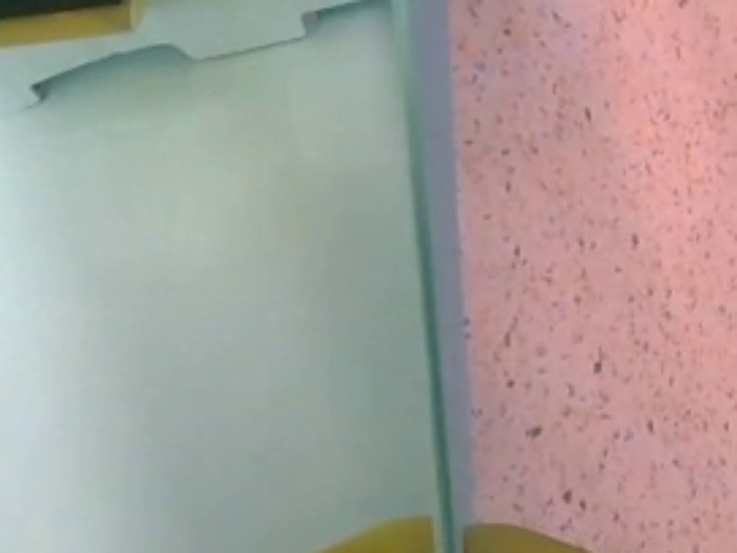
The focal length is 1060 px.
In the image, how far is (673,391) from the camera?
0.311 meters

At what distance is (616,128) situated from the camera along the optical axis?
0.308m

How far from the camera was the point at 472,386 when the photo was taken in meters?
0.258

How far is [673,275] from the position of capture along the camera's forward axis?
0.319m

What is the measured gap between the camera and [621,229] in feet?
0.996

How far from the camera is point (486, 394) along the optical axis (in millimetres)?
260

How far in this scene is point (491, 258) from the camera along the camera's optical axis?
0.267 m

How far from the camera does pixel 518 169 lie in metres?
0.278

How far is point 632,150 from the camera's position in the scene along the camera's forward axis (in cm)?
31.2

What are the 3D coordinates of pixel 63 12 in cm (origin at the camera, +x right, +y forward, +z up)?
(-2.9, 10.0, 2.5)

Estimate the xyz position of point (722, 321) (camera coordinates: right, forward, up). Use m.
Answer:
(0.112, 0.332, -0.014)

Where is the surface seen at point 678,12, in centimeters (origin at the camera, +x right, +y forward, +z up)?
(10.3, 33.9, 8.7)
